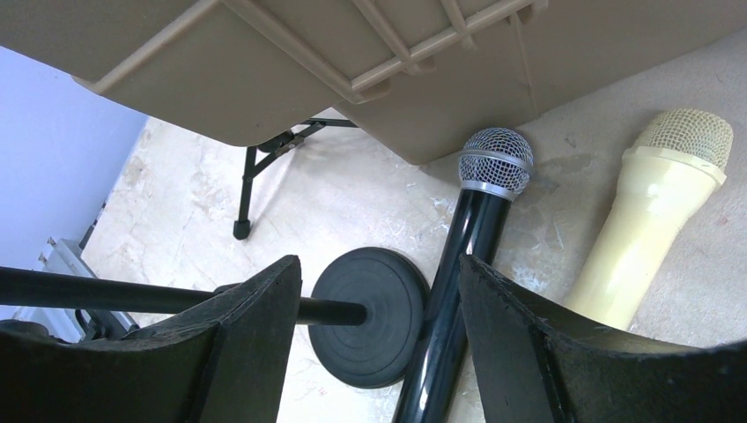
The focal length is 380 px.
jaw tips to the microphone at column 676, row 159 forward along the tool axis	76 millimetres.
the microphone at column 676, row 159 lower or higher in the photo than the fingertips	Higher.
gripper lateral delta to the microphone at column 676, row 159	Right by 158 millimetres.
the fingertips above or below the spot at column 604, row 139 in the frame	Below.
